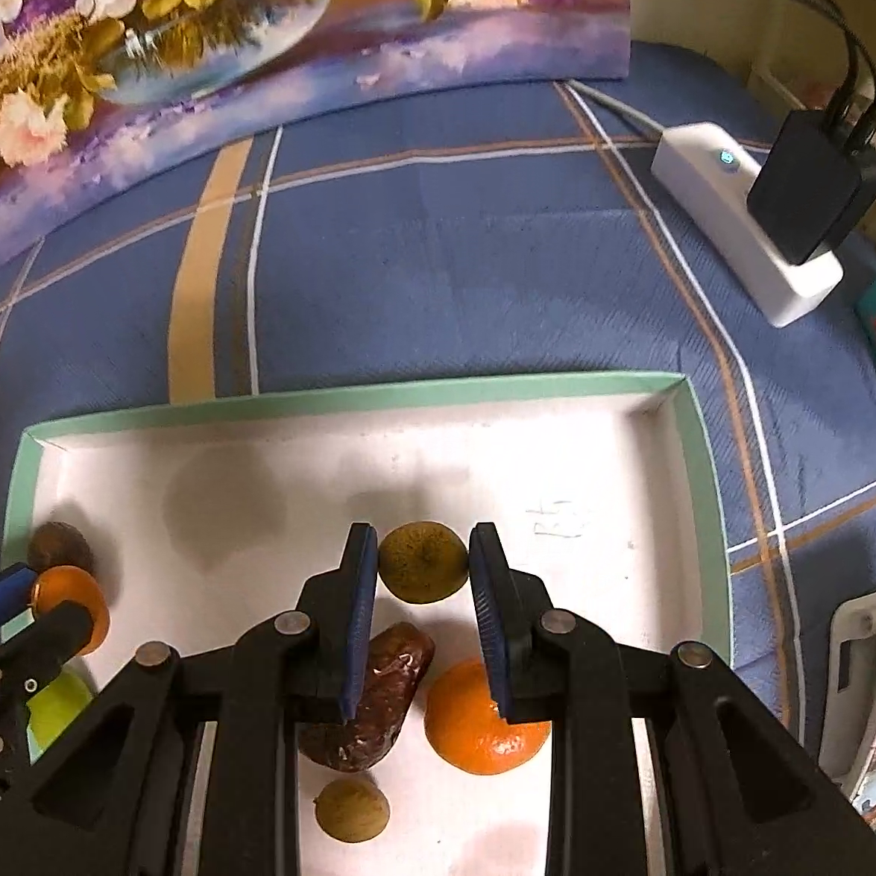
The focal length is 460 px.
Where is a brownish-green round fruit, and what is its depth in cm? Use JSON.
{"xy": [424, 563], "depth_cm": 11.5}
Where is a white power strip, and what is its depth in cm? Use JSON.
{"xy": [741, 221], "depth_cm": 15.7}
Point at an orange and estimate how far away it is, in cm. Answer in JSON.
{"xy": [71, 584], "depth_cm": 12.7}
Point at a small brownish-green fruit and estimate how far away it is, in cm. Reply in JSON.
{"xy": [353, 810], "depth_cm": 10.3}
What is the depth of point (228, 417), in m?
0.161
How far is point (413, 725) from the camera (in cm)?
13.1
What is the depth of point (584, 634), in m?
0.072
